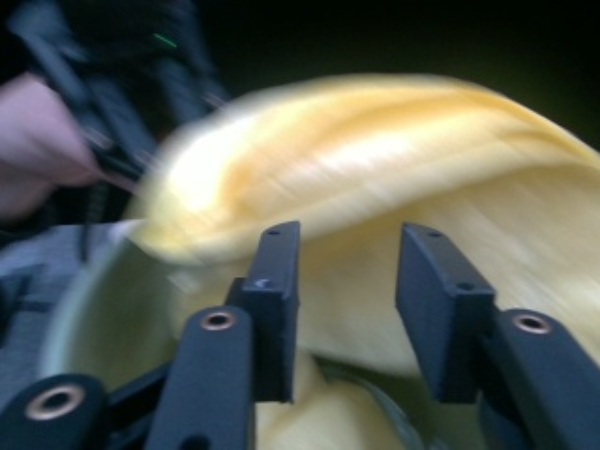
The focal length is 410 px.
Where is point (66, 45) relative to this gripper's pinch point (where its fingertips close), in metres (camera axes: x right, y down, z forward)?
(-0.109, -0.082, 0.060)

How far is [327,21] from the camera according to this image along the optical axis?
107.3cm

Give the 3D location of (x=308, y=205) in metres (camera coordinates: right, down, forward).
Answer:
(0.003, -0.006, 0.130)

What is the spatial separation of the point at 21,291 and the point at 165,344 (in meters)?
1.414

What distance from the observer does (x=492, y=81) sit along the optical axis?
128.4 cm

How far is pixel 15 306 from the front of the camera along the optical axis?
1312 millimetres

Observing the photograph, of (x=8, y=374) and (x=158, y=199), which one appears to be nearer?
(x=158, y=199)

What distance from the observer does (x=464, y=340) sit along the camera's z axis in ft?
0.244

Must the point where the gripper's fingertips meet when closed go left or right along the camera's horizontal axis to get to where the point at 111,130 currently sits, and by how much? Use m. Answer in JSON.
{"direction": "left", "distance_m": 0.089}

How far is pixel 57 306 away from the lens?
4.288ft

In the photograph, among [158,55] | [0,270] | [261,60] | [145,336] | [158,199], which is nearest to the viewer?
[158,199]

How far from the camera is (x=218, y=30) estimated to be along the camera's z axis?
1035mm

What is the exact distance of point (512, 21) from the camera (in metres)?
1.175

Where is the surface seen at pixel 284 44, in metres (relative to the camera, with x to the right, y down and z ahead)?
(-0.041, -0.483, 1.087)

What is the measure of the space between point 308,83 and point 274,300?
3.844ft

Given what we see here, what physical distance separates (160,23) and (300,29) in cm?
98.6

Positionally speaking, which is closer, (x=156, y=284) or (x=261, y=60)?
(x=156, y=284)

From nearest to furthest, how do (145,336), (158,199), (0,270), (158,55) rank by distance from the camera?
(158,199)
(158,55)
(145,336)
(0,270)

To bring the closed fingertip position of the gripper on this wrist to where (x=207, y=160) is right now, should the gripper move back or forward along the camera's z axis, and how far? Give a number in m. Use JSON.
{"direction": "forward", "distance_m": 0.045}

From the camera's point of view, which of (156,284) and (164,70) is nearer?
(164,70)

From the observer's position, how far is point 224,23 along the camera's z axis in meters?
1.028

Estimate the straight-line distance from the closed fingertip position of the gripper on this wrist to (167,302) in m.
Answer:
0.160

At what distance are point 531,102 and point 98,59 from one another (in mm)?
1515

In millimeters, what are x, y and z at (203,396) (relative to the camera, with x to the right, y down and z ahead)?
(-12, 22, 53)

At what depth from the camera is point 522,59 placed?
4.115 ft

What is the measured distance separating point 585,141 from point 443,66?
0.666m
